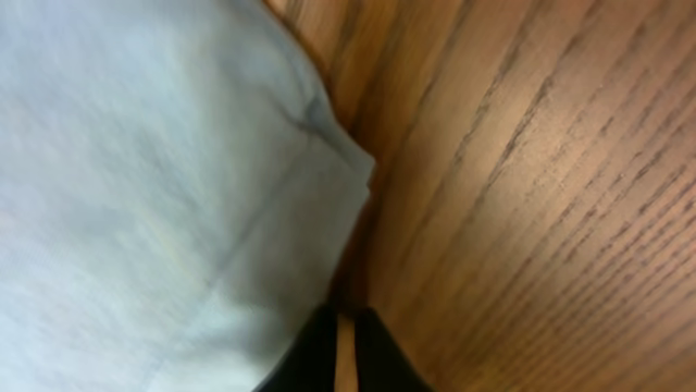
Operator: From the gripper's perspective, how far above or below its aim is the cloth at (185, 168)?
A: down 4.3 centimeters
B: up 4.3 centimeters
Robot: B
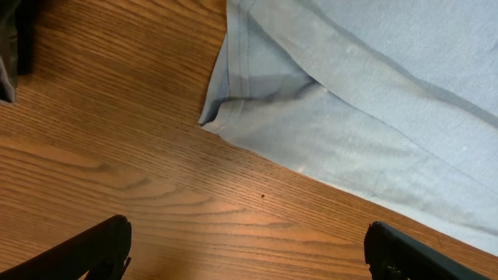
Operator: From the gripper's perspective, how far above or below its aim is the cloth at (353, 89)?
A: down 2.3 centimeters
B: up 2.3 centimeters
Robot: B
